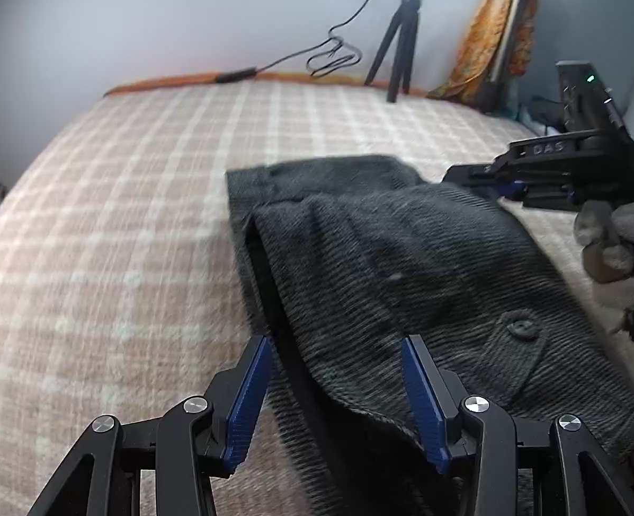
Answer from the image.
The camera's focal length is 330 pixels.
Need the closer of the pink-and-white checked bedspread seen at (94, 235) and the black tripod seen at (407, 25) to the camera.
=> The pink-and-white checked bedspread
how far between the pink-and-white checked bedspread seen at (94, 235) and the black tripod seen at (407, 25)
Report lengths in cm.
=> About 47.8 cm
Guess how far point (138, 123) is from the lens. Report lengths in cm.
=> About 33.5 cm
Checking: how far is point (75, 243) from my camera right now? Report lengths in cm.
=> About 20.1 cm
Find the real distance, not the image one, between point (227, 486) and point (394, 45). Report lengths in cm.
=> About 57.7 cm
